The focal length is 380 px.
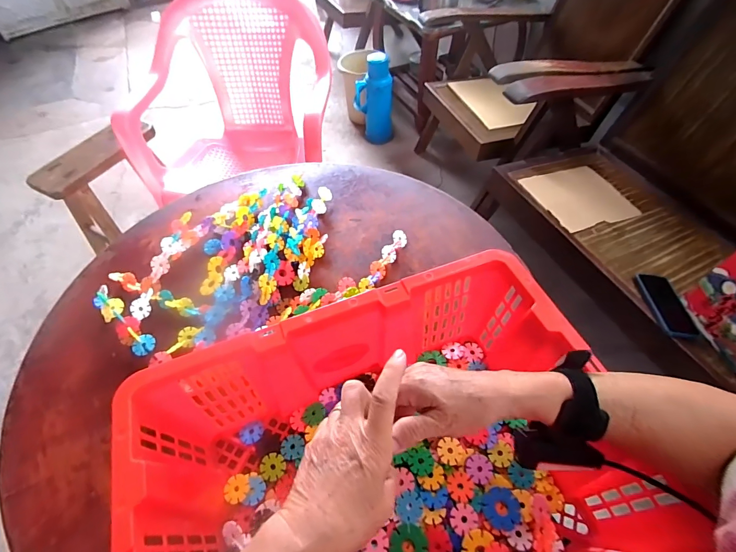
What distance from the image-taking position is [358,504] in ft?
0.861

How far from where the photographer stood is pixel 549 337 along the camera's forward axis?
1.367ft

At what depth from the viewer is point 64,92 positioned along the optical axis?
6.237 feet

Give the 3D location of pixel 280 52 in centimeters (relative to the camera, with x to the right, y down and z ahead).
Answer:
(-24.8, -63.4, 106.6)

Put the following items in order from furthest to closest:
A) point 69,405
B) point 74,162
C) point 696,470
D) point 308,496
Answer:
point 74,162 > point 69,405 > point 696,470 > point 308,496

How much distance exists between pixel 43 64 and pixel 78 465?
8.444 feet

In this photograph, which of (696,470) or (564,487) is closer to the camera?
(696,470)

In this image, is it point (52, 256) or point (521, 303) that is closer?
point (521, 303)

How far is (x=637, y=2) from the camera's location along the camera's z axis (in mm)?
1079

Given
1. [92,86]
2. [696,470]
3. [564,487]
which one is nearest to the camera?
[696,470]

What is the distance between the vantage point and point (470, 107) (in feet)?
4.354

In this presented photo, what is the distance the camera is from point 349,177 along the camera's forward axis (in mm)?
796

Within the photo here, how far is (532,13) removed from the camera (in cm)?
140.1

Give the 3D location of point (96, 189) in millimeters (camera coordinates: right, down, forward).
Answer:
(-1128, -361, 1563)

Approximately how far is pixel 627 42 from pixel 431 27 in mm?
625

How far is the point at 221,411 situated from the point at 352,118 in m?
1.539

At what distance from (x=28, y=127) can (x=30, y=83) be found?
460 millimetres

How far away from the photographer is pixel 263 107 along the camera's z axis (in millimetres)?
1153

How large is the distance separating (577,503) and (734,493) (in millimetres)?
215

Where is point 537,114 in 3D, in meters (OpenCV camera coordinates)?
(0.486, -0.464, 1.079)

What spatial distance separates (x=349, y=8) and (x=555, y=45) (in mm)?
1318

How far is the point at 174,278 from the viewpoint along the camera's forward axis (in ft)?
2.191

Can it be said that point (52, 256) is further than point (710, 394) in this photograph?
Yes
